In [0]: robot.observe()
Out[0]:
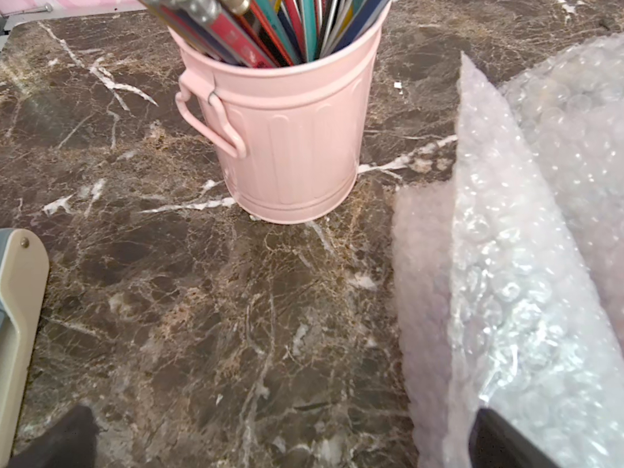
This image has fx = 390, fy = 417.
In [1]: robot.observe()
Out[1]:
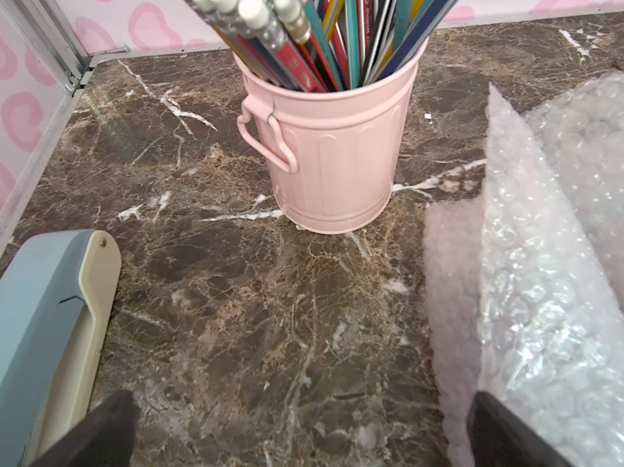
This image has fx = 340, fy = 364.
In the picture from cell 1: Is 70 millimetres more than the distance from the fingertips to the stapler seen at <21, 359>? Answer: no
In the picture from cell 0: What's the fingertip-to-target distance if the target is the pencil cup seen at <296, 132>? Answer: about 112 millimetres
